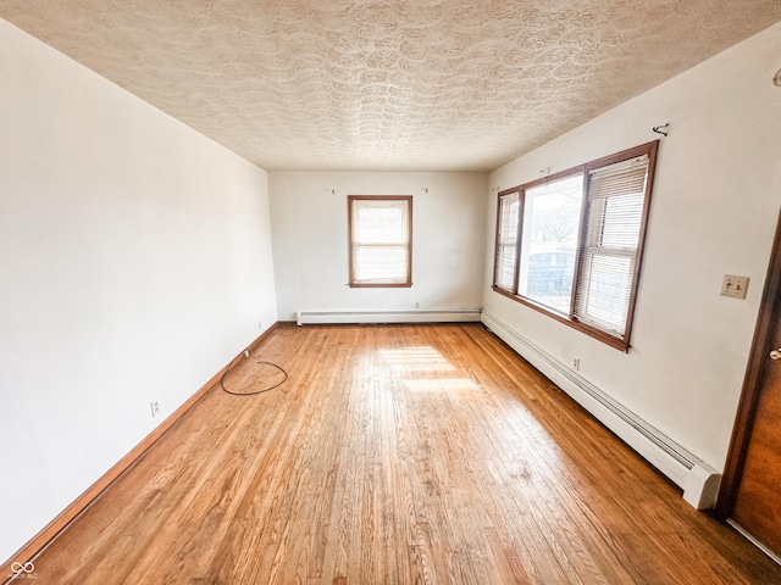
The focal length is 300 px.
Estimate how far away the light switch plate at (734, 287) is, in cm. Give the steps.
Edge pixels: (722, 283), (747, 289)
Physical size ≈ 13.1 cm
Size in pixels = √((747 - 722)² + (289 - 283)²) = 26 px
Distance from the camera = focal length · physical size / size in pixels = 300 · 13.1 / 26 = 151.2 cm
